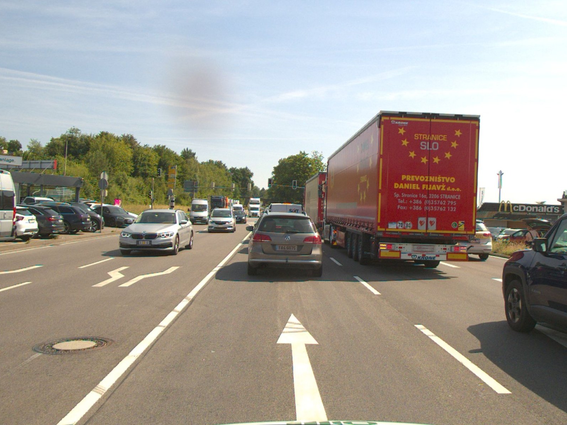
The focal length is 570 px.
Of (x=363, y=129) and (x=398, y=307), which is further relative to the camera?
(x=363, y=129)

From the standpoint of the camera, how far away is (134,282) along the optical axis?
12.0 metres

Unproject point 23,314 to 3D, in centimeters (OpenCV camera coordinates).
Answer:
(-373, 140, 836)

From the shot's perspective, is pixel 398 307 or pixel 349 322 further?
pixel 398 307

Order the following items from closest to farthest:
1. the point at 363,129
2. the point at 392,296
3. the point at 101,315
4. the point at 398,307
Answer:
the point at 101,315 → the point at 398,307 → the point at 392,296 → the point at 363,129

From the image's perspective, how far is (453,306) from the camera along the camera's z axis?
9468 millimetres

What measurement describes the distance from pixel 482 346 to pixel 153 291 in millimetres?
6252

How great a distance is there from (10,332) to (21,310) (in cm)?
171

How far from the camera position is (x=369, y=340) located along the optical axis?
6.76 metres

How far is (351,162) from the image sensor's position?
1982 centimetres

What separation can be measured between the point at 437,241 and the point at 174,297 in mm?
8518

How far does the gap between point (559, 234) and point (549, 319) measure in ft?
3.26

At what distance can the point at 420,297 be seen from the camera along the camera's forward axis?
1039 centimetres

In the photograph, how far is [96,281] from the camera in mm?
12312

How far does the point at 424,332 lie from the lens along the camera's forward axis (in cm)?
728

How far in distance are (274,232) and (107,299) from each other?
4.27 meters

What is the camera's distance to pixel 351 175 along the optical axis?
1969cm

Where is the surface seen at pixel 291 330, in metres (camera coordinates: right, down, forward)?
(0.10, 1.44, 7.36)

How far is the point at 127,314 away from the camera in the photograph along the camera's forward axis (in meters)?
8.18

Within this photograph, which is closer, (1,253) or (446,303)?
(446,303)

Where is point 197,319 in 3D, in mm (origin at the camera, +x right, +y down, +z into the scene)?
(-1177, 1402, 7919)

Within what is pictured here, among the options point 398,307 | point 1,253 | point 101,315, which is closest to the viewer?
point 101,315

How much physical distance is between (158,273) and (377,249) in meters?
5.49
